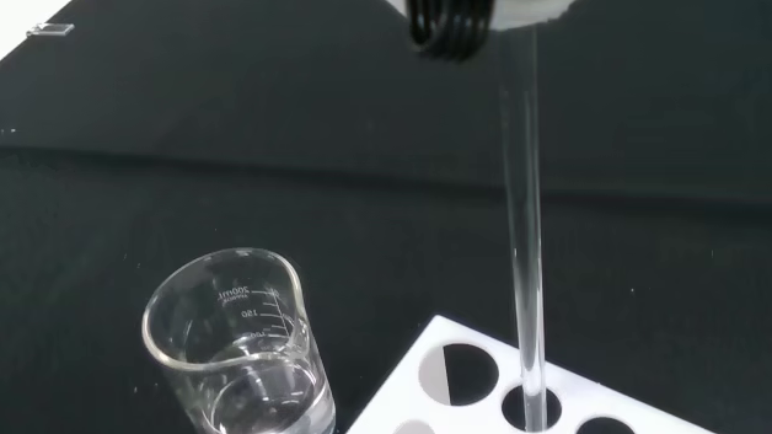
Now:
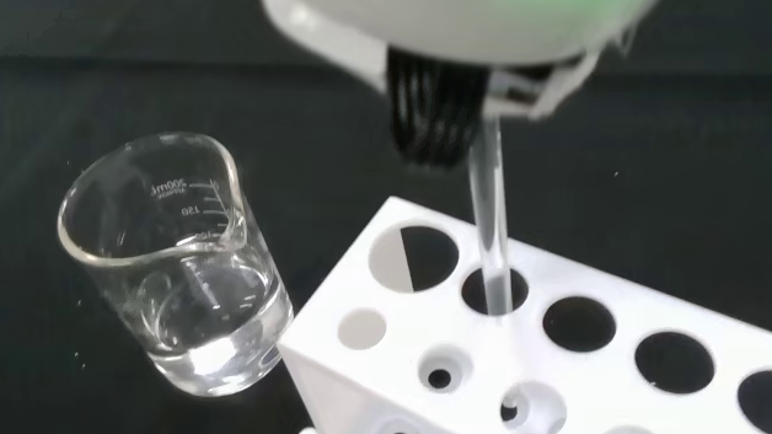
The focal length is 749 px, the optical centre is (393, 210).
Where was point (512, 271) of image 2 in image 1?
[547, 391]
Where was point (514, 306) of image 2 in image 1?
[549, 424]
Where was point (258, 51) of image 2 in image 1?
[303, 156]
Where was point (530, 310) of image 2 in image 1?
[563, 428]
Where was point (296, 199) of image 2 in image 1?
[338, 299]
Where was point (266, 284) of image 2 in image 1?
[314, 383]
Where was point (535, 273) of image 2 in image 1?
[567, 394]
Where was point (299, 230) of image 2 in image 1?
[340, 329]
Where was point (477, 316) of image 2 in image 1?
[516, 431]
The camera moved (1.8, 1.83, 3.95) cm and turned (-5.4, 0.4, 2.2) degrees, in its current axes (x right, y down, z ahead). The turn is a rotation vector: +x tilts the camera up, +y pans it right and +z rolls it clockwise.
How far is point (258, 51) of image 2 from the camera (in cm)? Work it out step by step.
In image 1: (303, 156)
Lens distortion: small
Corrected for the turn = (303, 156) rotated by (5.4, -0.4, -2.2) degrees = (293, 88)
Shift in y = 88 - 51 = 37 px
Pixels from centre = 88 - 210 = -122 px
Depth = (focal length × move down - pixels from centre × move ahead) / shift = (749 × 1.83 - (-122) × 3.95) / 37 = (1370.67 - (-481.9)) / 37 = 1852.57 / 37 = 50.1 cm
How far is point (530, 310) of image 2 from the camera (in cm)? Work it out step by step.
In image 1: (563, 428)
Lens distortion: small
Corrected for the turn = (563, 428) rotated by (5.4, -0.4, -2.2) degrees = (561, 347)
Shift in y = 347 - 310 = 37 px
Pixels from centre = 347 - 210 = 137 px
Depth = (focal length × move down - pixels from centre × move ahead) / shift = (749 × 1.83 - 137 × 3.95) / 37 = (1370.67 - 541.15) / 37 = 829.52 / 37 = 22.4 cm
